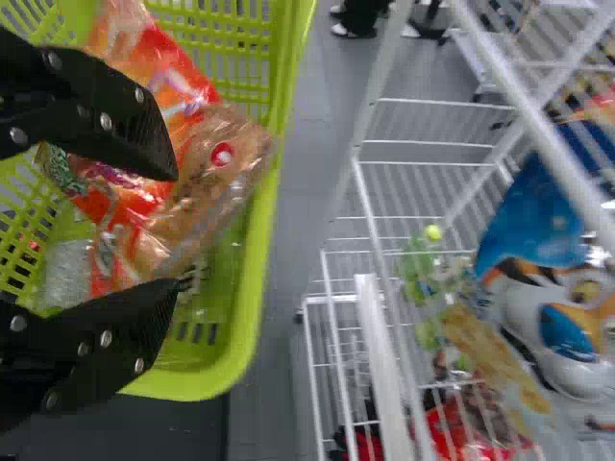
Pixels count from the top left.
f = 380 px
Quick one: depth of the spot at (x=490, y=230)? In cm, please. 39.3 centimetres
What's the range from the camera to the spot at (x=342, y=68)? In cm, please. 192.7 centimetres
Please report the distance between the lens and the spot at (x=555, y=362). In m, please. 0.327 metres
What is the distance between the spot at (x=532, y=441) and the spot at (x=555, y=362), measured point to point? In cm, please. 11.8 centimetres
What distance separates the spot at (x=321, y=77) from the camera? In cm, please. 185.8 centimetres
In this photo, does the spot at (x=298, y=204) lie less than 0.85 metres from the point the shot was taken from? nope
